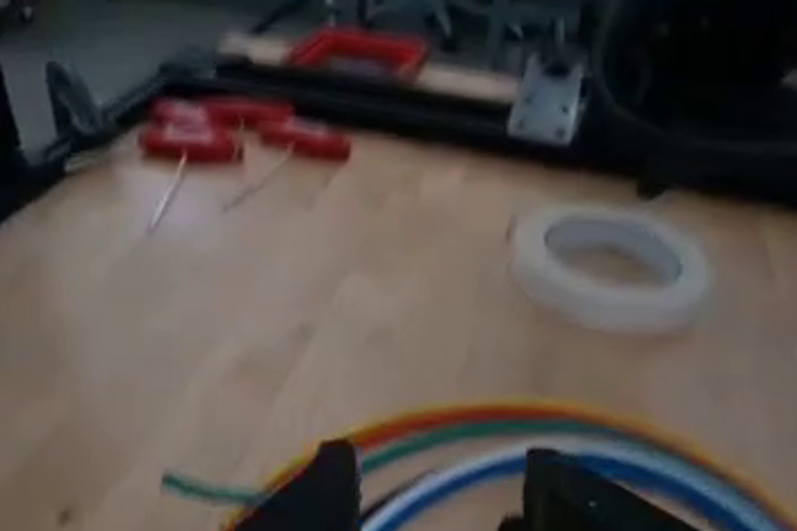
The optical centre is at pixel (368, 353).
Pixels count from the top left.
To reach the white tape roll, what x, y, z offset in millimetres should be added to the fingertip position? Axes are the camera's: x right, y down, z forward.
(131, -44, 314)

